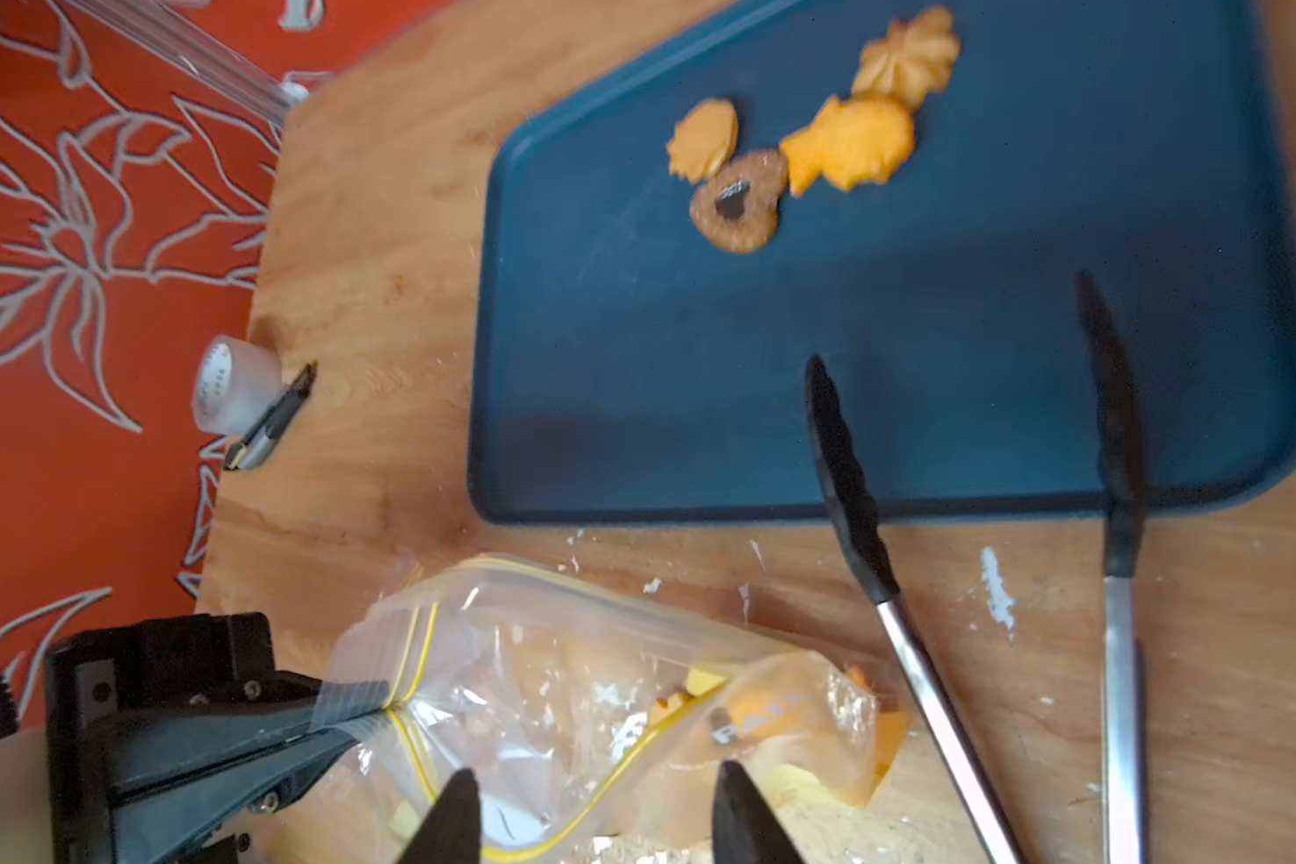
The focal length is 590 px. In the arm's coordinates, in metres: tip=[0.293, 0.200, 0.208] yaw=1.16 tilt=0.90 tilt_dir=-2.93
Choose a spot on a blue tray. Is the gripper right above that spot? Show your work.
Blue tray: pixel (869, 313)
Going straight down, the gripper lands at: (880, 683)
Error right in the picture ≈ 0.011 m
Error up in the picture ≈ 0.152 m
Picture right, in the arm's axes = (cos(yaw), sin(yaw)) = (cos(1.16), sin(1.16)) = (0.399, 0.917)
Picture up, in the arm's axes = (-sin(yaw), cos(yaw)) = (-0.917, 0.399)
Move = error right · picture right + error up · picture up = 0.011 · (0.399, 0.917) + 0.152 · (-0.917, 0.399) = (-0.135, 0.071) m
Goal = tip + move = (0.293, 0.200) + (-0.135, 0.071) = (0.158, 0.271) m
Length of the move = √((-0.135)² + 0.071²) = 0.153 m
Lined up (within 0.02 m)? 0.153 ≥ 0.02, so no
